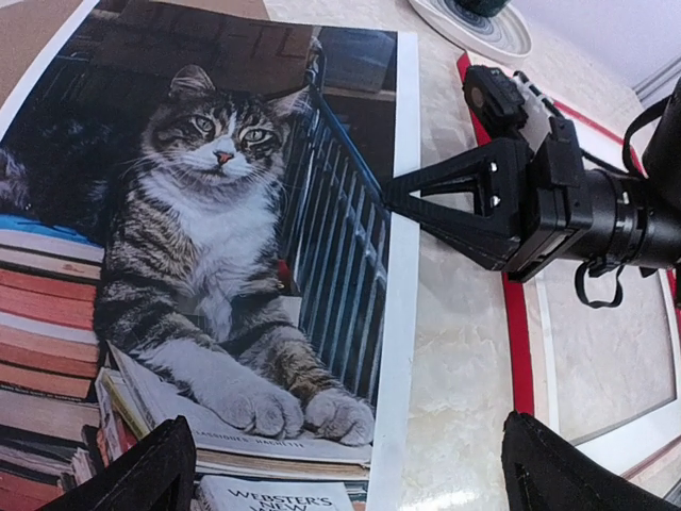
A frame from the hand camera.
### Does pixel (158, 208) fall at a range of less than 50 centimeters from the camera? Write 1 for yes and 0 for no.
1

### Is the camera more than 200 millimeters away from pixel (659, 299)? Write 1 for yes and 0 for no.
1

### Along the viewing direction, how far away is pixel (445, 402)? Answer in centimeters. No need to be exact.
22 centimeters

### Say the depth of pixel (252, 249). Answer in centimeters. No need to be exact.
20 centimeters

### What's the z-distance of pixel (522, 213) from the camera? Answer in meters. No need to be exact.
0.18 meters

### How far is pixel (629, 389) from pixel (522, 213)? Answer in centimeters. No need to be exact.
27 centimeters

